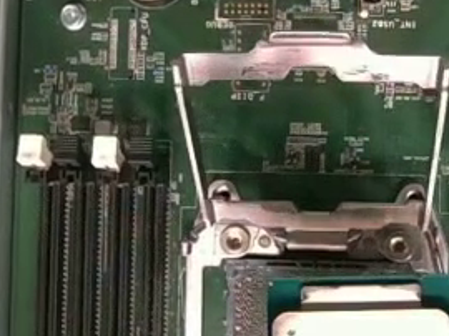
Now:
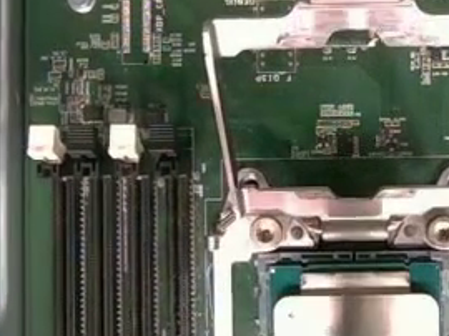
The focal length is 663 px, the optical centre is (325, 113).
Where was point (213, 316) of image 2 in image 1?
[184, 316]
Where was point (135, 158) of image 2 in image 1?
[116, 168]
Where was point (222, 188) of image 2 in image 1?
[196, 198]
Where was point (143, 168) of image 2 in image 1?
[124, 177]
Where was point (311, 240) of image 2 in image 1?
[277, 248]
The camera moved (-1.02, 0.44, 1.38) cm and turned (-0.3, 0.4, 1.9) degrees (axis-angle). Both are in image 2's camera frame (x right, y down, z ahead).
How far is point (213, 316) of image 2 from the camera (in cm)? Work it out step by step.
Match in image 1: (184, 316)
Lens distortion: small
Without the rotation = (184, 316) rotated by (0.3, -0.4, -1.9) degrees = (186, 317)
Shift in x = 186 - 213 = -27 px
Pixels from centre = 186 - 325 = -139 px
Depth = (focal length × move right - pixels from centre × move ahead) / shift = (663 × (-1.02) - (-139) × 1.38) / (-27) = (-676.26 - (-191.82)) / (-27) = -484.44 / (-27) = 17.9 cm
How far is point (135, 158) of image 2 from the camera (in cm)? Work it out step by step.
Match in image 1: (116, 168)
Lens distortion: small
Without the rotation = (116, 168) rotated by (0.3, -0.4, -1.9) degrees = (113, 172)
Shift in x = 113 - 135 = -22 px
Pixels from centre = 113 - 325 = -212 px
Depth = (focal length × move right - pixels from centre × move ahead) / shift = (663 × (-1.02) - (-212) × 1.38) / (-22) = (-676.26 - (-292.56)) / (-22) = -383.7 / (-22) = 17.4 cm
